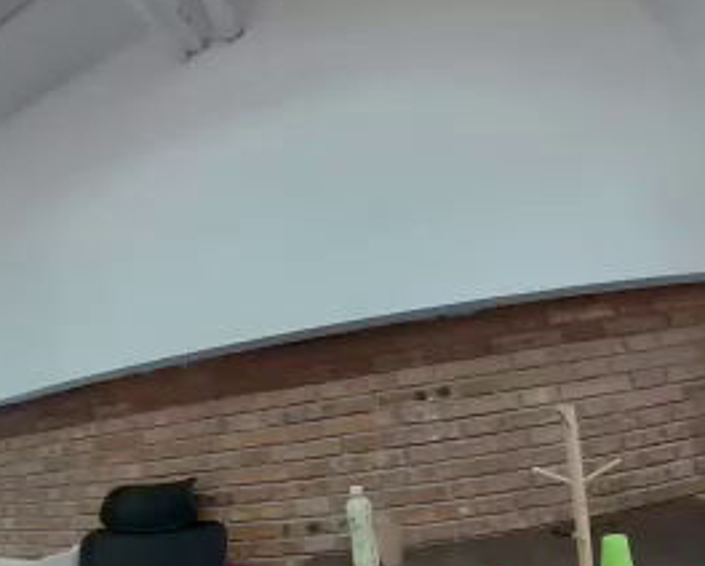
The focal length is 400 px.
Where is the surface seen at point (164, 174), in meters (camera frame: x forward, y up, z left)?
(1.489, 0.429, 0.699)

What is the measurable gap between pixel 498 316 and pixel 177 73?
5.462ft

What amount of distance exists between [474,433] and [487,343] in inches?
11.06

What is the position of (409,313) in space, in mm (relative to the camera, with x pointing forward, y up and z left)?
(1148, -84, -164)

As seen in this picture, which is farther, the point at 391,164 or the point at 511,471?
the point at 391,164

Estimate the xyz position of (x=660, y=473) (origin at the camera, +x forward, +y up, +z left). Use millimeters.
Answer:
(925, -521, -941)

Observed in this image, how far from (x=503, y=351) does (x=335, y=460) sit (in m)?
0.617

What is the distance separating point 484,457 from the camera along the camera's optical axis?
3.448ft

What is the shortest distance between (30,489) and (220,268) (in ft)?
4.270

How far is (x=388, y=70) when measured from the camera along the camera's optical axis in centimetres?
145.9

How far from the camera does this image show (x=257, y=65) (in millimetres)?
1603

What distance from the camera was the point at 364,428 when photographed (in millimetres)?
1151

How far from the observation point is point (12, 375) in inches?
53.37

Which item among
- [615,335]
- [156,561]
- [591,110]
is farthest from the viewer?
[591,110]

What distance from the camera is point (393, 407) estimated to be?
45.63 inches

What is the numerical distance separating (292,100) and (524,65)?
832 millimetres

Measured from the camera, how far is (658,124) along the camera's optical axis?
3.945 feet

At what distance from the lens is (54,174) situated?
5.498 feet

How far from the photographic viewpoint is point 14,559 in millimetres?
1206

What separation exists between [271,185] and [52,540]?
1.648 metres

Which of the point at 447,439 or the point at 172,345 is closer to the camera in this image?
the point at 447,439

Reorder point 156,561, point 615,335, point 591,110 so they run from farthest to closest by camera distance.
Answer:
point 591,110
point 615,335
point 156,561

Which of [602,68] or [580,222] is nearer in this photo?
[580,222]
